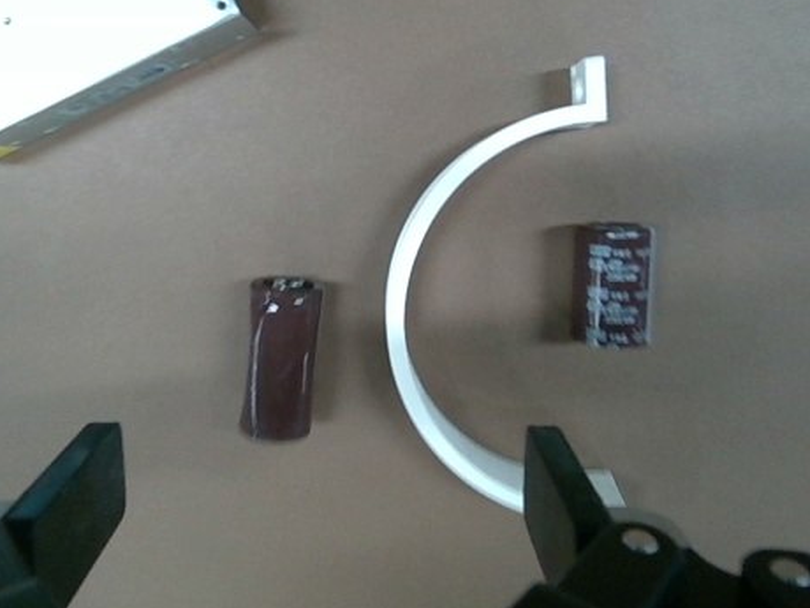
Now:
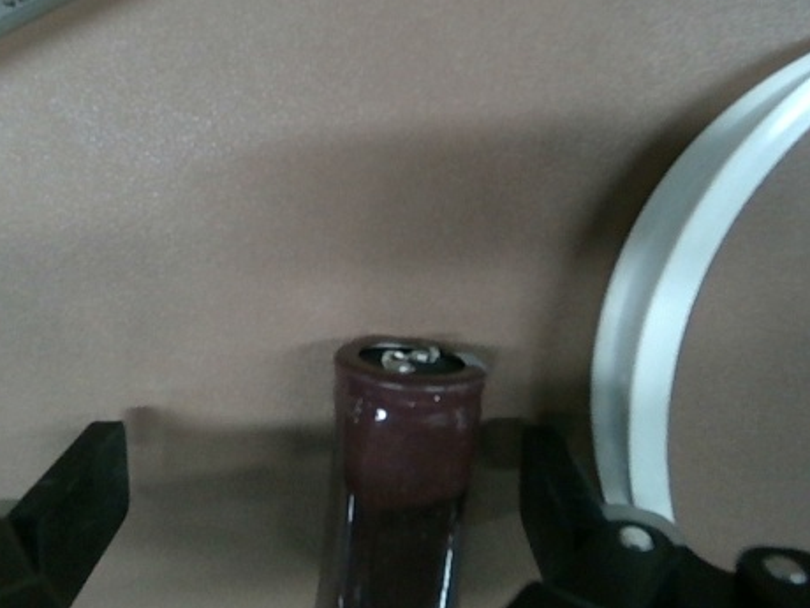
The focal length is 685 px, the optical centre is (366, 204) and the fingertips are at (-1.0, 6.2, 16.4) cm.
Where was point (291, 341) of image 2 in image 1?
[232, 278]
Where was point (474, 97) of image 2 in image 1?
[326, 152]
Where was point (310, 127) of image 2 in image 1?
[242, 167]
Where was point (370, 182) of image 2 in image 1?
[273, 195]
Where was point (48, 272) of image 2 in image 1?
[104, 242]
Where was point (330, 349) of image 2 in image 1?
[249, 282]
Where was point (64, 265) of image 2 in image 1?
[113, 238]
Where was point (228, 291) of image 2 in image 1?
[199, 252]
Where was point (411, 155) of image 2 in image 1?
[293, 181]
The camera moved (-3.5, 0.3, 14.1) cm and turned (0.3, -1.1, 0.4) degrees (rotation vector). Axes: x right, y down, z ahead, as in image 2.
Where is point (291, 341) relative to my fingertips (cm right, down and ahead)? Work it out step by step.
In image 1: (232, 278)
Lens distortion: small
Corrected for the turn = (232, 278) rotated by (-0.3, 1.1, -0.4) degrees = (246, 282)
Parallax in y = 282 - 341 = -59 px
Pixels from centre = 282 - 204 = 78 px
Depth = (focal length × move down - pixels from centre × move ahead) / parallax = (685 × 0.3 - 78 × 14.1) / (-59) = (205.5 - 1099.8) / (-59) = -894.3 / (-59) = 15.2 cm
Right of the camera = (x - centre x) × depth / focal length = (291 - 366) × 15.2 / 685 = -1.7 cm
Down from the camera = (y - centre y) × depth / focal length = (341 - 204) × 15.2 / 685 = 3.0 cm
From the fingertips = (right, down, depth) - fingertips = (-1.7, 3.0, 15.2) - (-1.0, 6.2, 16.4) = (-0.7, -3.2, -1.2) cm
Between the fingers? no
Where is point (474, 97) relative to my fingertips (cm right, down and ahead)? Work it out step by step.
In image 1: (326, 152)
Lens distortion: small
Corrected for the turn = (326, 152) rotated by (-0.3, 1.1, -0.4) degrees = (339, 156)
Parallax in x = 339 - 474 = -135 px
Pixels from centre = 339 - 366 = -27 px
Depth = (focal length × move right - pixels from centre × move ahead) / parallax = (685 × (-3.5) - (-27) × 14.1) / (-135) = (-2397.5 - (-380.7)) / (-135) = -2016.8 / (-135) = 14.9 cm
Right of the camera = (x - centre x) × depth / focal length = (474 - 366) × 14.9 / 685 = 2.3 cm
Down from the camera = (y - centre y) × depth / focal length = (97 - 204) × 14.9 / 685 = -2.3 cm
From the fingertips = (right, down, depth) - fingertips = (2.3, -2.3, 14.9) - (-1.0, 6.2, 16.4) = (3.3, -8.5, -1.5) cm
Between the fingers? no
